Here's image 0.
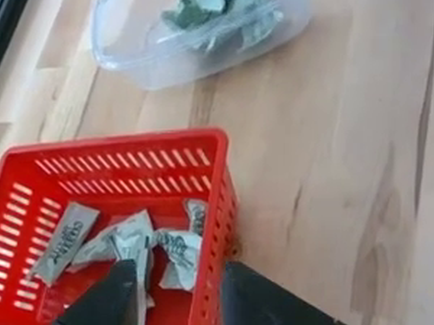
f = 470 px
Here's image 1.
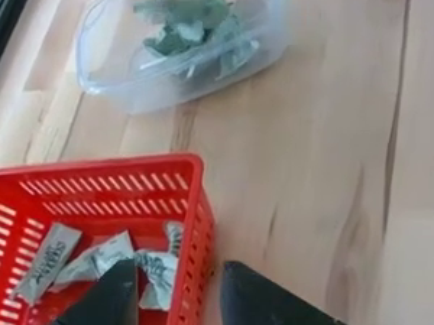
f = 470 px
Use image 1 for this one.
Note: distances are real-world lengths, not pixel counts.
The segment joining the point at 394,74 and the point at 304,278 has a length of 12.5 cm.
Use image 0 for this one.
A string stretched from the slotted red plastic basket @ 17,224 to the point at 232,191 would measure 13.6 cm.
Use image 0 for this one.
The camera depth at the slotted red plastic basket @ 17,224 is 27.7 cm.
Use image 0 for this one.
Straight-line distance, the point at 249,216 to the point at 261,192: 1.5 cm.
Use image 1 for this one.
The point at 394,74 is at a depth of 28.1 cm.
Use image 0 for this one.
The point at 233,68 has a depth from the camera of 31.4 cm.
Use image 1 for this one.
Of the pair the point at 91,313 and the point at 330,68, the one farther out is the point at 330,68.
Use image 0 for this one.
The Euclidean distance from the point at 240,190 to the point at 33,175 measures 13.2 cm.
